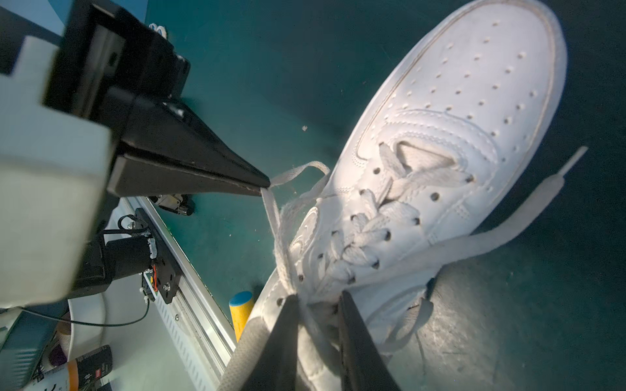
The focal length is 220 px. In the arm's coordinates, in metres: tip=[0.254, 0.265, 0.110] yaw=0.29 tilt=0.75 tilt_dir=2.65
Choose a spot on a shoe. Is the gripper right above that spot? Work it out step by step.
Shoe: at (448, 133)
Spot straight below the gripper: (312, 303)
Offset right in the picture ≈ 0.052 m
Offset up in the picture ≈ 0.068 m
Picture right, in the arm's axes = (cos(yaw), sin(yaw)) = (cos(0.29), sin(0.29)) = (0.958, 0.286)
Picture up, in the arm's axes = (-sin(yaw), cos(yaw)) = (-0.286, 0.958)
Move = offset right · picture right + offset up · picture up = 0.052 · (0.958, 0.286) + 0.068 · (-0.286, 0.958) = (0.030, 0.080) m
Goal = tip + move = (0.254, 0.265) + (0.030, 0.080) = (0.284, 0.345) m
Distance to move = √(0.030² + 0.080²) = 0.085 m
Lined up (within 0.02 m)? 0.085 ≥ 0.02, so no
